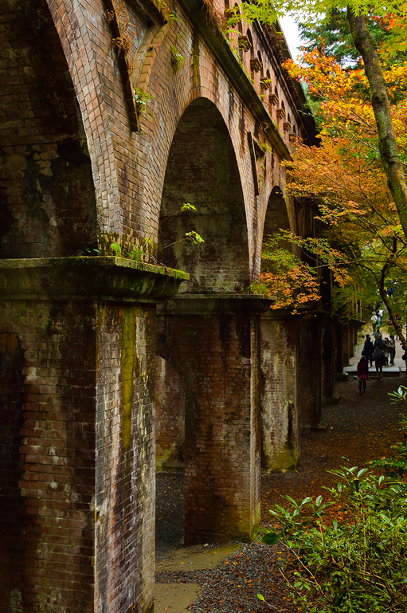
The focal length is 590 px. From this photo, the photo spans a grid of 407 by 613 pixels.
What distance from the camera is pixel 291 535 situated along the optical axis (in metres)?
6.06

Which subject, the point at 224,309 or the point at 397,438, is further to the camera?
the point at 397,438

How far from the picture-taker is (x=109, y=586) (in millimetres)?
4963

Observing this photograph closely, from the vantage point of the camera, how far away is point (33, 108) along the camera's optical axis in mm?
4407

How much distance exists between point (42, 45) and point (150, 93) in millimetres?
2017

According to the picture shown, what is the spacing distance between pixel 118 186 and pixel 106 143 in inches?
15.8

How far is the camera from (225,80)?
942cm

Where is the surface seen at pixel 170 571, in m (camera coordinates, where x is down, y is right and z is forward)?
(3.98, -0.51, 9.18)

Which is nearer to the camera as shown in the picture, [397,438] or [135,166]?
[135,166]

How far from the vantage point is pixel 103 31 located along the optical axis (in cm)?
485

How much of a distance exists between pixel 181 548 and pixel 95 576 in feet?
20.0

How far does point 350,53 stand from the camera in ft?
54.8

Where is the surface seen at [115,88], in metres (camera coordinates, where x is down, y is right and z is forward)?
(-1.91, -0.77, 5.09)

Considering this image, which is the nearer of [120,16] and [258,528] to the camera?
[120,16]

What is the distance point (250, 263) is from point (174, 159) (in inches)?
94.2

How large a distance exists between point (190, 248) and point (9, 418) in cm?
633

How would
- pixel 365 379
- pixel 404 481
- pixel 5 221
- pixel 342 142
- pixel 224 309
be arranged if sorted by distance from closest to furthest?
pixel 5 221
pixel 404 481
pixel 224 309
pixel 342 142
pixel 365 379

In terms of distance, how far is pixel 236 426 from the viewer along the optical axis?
1047 cm

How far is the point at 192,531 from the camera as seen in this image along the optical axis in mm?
10615

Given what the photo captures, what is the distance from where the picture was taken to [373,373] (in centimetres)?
3411

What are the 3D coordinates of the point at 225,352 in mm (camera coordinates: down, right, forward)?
(799, 371, 10470)

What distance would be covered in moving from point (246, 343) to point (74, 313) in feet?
19.5

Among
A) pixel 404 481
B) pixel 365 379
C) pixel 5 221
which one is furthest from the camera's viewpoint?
pixel 365 379
